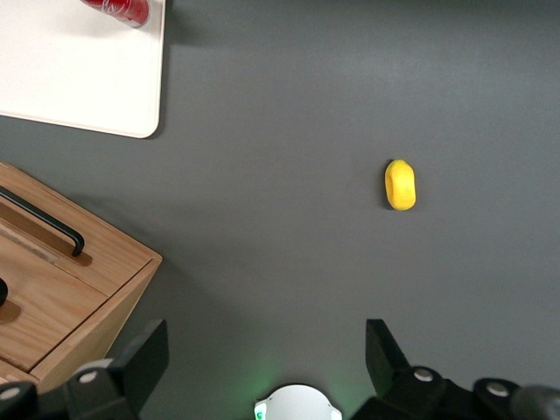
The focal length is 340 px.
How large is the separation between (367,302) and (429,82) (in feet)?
1.33

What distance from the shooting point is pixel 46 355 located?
358 millimetres

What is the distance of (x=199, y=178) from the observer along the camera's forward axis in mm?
594

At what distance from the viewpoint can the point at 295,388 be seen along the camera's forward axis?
2.295ft

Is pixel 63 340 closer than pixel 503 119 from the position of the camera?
Yes

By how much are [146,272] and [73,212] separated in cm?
17.4

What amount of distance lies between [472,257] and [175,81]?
0.61 m

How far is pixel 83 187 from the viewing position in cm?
60.9

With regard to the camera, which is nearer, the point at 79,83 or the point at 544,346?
the point at 79,83

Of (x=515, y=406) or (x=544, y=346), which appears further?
(x=544, y=346)

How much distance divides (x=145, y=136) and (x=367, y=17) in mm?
407

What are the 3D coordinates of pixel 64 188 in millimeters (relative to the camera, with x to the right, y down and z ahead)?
(-402, -40, 612)

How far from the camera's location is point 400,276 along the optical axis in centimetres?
63.3

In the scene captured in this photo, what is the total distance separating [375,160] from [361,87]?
0.401 ft

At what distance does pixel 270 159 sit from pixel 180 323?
0.38 meters

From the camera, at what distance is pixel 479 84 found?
1.747ft

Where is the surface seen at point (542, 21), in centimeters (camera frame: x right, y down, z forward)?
(38.8, -28.5, 50.4)

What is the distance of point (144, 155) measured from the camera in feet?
1.93

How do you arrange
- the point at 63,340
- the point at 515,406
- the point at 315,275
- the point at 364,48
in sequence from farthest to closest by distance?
1. the point at 315,275
2. the point at 364,48
3. the point at 63,340
4. the point at 515,406

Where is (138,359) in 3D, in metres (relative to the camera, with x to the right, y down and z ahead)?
(-0.049, 0.050, 0.113)

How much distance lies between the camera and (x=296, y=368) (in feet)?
2.30

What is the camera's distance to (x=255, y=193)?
1.963ft

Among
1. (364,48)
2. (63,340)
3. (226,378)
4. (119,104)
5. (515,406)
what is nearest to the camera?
(515,406)
